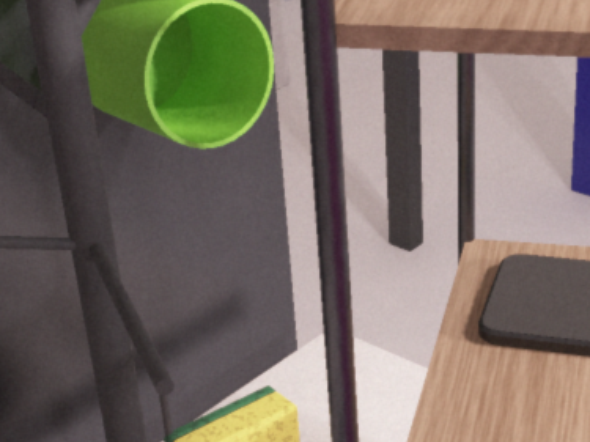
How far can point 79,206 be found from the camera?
675 millimetres

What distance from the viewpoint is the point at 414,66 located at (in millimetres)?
2380

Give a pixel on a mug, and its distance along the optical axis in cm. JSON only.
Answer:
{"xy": [189, 62], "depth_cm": 84.3}

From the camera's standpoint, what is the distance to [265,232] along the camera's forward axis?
1018 millimetres

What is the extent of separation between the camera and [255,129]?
38.43 inches

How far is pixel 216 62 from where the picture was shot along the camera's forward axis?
820 millimetres

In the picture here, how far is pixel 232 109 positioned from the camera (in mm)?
793
